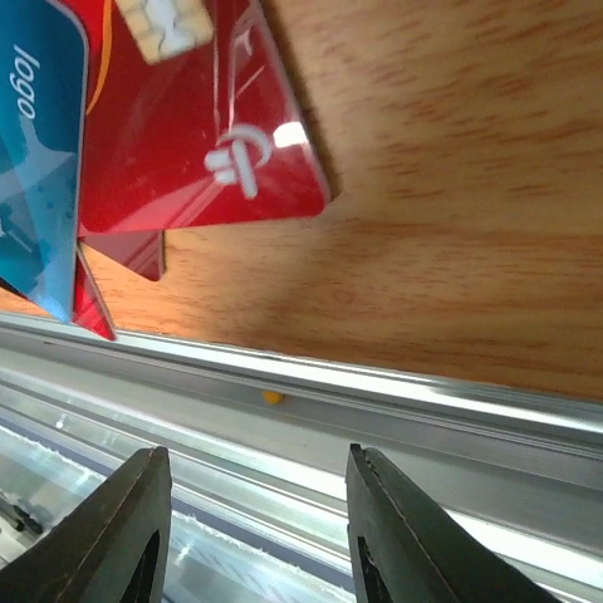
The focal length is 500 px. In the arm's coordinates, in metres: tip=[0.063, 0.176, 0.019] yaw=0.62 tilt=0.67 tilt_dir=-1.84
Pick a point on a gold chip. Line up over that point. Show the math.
Gold chip: at (167, 28)
Going straight down, the gripper lands at: (326, 365)
Gap right in the picture ~ -0.018 m
Gap up in the picture ~ 0.074 m
Picture right, in the arm's axes = (cos(yaw), sin(yaw)) = (cos(0.62), sin(0.62)) = (0.814, 0.581)
Picture up, in the arm's axes = (-sin(yaw), cos(yaw)) = (-0.581, 0.814)
Move = gap right * picture right + gap up * picture up = -0.018 * (0.814, 0.581) + 0.074 * (-0.581, 0.814) = (-0.058, 0.050) m
New position = tip + move = (0.063, 0.176) + (-0.058, 0.050) = (0.005, 0.226) m
Length of the move = sqrt((-0.058)**2 + 0.050**2) = 0.077 m
Already lined up (within 0.02 m)? 0.077 >= 0.02, so no
